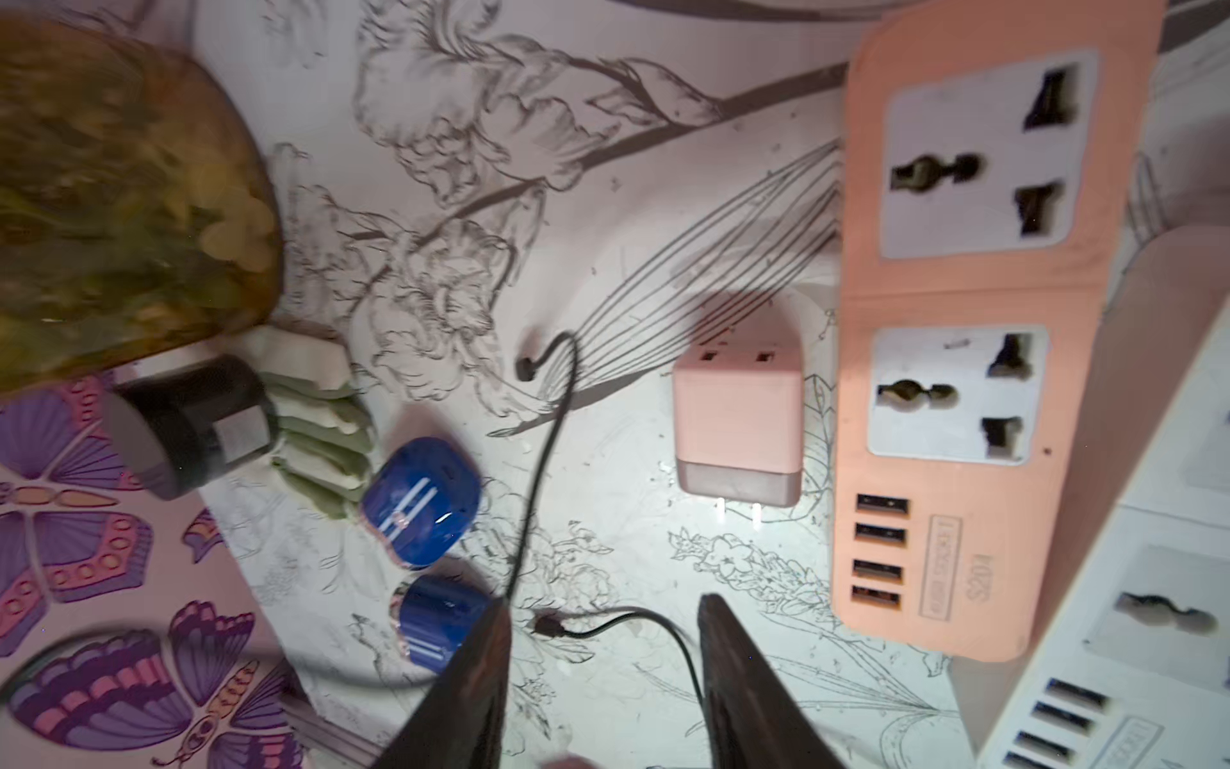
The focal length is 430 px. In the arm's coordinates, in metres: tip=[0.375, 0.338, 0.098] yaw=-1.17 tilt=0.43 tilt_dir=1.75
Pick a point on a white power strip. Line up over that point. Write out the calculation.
White power strip: at (1116, 695)
Where the gripper would land: (682, 467)
Offset right in the image ≈ 0.122 m
Offset up in the image ≈ -0.034 m
Image right, in the arm's axes = (cos(yaw), sin(yaw)) = (cos(-1.17), sin(-1.17)) = (0.390, -0.921)
Image up, in the arm's axes = (-sin(yaw), cos(yaw)) = (0.921, 0.390)
Move = offset right × image right + offset up × image up = 0.122 × (0.390, -0.921) + (-0.034) × (0.921, 0.390) = (0.016, -0.126) m
Goal = tip + move = (0.375, 0.338) + (0.016, -0.126) = (0.391, 0.212) m
Distance to move = √(0.016² + (-0.126)²) = 0.127 m
Lined up to begin with (within 0.02 m)? 0.127 ≥ 0.02, so no
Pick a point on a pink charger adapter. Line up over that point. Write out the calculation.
Pink charger adapter: at (737, 380)
Where the gripper would land: (682, 467)
Offset right in the image ≈ 0.014 m
Offset up in the image ≈ 0.034 m
Image right, in the arm's axes = (cos(yaw), sin(yaw)) = (cos(-1.17), sin(-1.17)) = (0.390, -0.921)
Image up, in the arm's axes = (-sin(yaw), cos(yaw)) = (0.921, 0.390)
Move = offset right × image right + offset up × image up = 0.014 × (0.390, -0.921) + 0.034 × (0.921, 0.390) = (0.037, 0.000) m
Goal = tip + move = (0.375, 0.338) + (0.037, 0.000) = (0.412, 0.338) m
Distance to move = √(0.037² + 0.000²) = 0.037 m
Lined up to begin with (within 0.02 m)? 0.037 ≥ 0.02, so no
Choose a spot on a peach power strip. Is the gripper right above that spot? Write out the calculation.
Peach power strip: at (997, 97)
Where the gripper would land: (682, 467)
Offset right in the image ≈ 0.060 m
Offset up in the image ≈ 0.100 m
Image right, in the arm's axes = (cos(yaw), sin(yaw)) = (cos(-1.17), sin(-1.17)) = (0.390, -0.921)
Image up, in the arm's axes = (-sin(yaw), cos(yaw)) = (0.921, 0.390)
Move = offset right × image right + offset up × image up = 0.060 × (0.390, -0.921) + 0.100 × (0.921, 0.390) = (0.116, -0.016) m
Goal = tip + move = (0.375, 0.338) + (0.116, -0.016) = (0.491, 0.322) m
Distance to move = √(0.116² + (-0.016)²) = 0.117 m
Lined up (within 0.02 m)? 0.117 ≥ 0.02, so no
